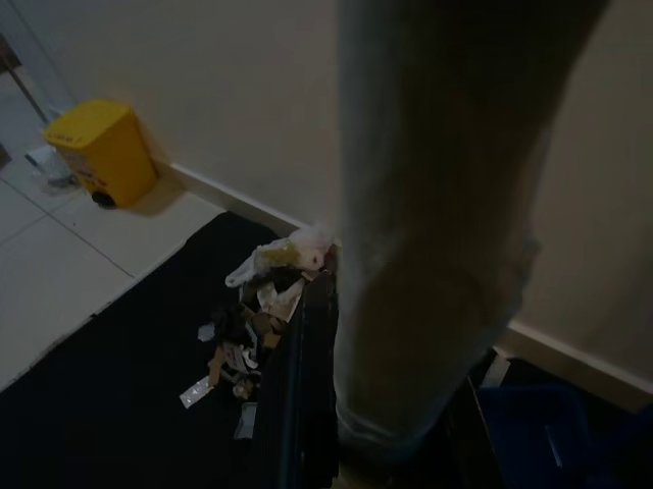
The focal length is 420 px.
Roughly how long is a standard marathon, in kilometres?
A standard marathon is about 42.2 kilometres long.

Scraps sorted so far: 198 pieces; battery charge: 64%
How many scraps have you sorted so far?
I have sorted 198 pieces so far.

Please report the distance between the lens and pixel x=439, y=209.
about 51 mm

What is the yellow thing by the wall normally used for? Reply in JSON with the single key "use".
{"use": "holding rubbish"}

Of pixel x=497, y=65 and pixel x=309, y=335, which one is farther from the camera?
pixel x=309, y=335

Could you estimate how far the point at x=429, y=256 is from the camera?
about 54 mm

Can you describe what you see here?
A large pale, roughly cylindrical object fills the middle of the view, with a heap of mixed scraps on a black surface beside it, a yellow bin against the wall and a blue container at the lower right.

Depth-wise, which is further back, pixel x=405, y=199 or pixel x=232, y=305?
pixel x=232, y=305

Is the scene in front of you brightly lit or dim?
The scene is dim.

